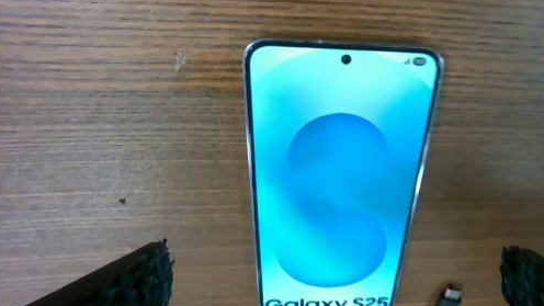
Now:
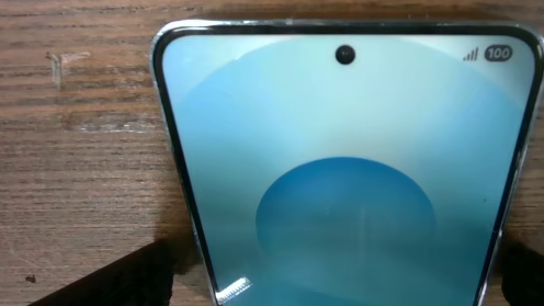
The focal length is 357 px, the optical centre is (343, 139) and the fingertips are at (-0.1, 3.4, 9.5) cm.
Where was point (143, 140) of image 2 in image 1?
[220, 104]
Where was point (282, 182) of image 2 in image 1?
[307, 126]
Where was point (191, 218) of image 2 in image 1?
[247, 150]
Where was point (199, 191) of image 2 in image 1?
[257, 133]
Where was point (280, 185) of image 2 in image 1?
[306, 128]
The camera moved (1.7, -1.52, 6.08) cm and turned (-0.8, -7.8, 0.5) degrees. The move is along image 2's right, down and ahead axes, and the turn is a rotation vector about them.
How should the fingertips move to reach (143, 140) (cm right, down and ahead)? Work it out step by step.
Match in image 1: (220, 104)
Lens distortion: small
Without the rotation = (220, 104) rotated by (0.8, 7.8, -0.5) degrees = (272, 101)
Shift in x = 272 - 143 = 129 px
Pixels from centre = 272 - 343 = -71 px
Depth = (focal length * move right - pixels from centre * move ahead) / shift = (357 * 1.7 - (-71) * 6.08) / 129 = (606.9 - (-431.68)) / 129 = 1038.58 / 129 = 8.1 cm
Right of the camera = (x - centre x) * depth / focal length = (143 - 343) * 8.1 / 357 = -4.5 cm
Down from the camera = (y - centre y) * depth / focal length = (140 - 139) * 8.1 / 357 = 0.0 cm
From the fingertips = (right, down, depth) - fingertips = (-4.5, 0.0, 8.1) - (-0.1, 3.4, 9.5) = (-4.4, -3.4, -1.4) cm
Is that point where the fingertips would close? no
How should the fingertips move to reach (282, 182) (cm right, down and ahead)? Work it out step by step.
Match in image 1: (307, 126)
Lens distortion: small
Without the rotation = (307, 126) rotated by (0.8, 7.8, -0.5) degrees = (356, 121)
Shift in x = 356 - 282 = 74 px
Pixels from centre = 356 - 343 = 13 px
Depth = (focal length * move right - pixels from centre * move ahead) / shift = (357 * 1.7 - 13 * 6.08) / 74 = (606.9 - 79.04) / 74 = 527.86 / 74 = 7.1 cm
Right of the camera = (x - centre x) * depth / focal length = (282 - 343) * 7.1 / 357 = -1.2 cm
Down from the camera = (y - centre y) * depth / focal length = (182 - 139) * 7.1 / 357 = 0.9 cm
From the fingertips = (right, down, depth) - fingertips = (-1.2, 0.9, 7.1) - (-0.1, 3.4, 9.5) = (-1.1, -2.5, -2.4) cm
Is that point where the fingertips would close? no
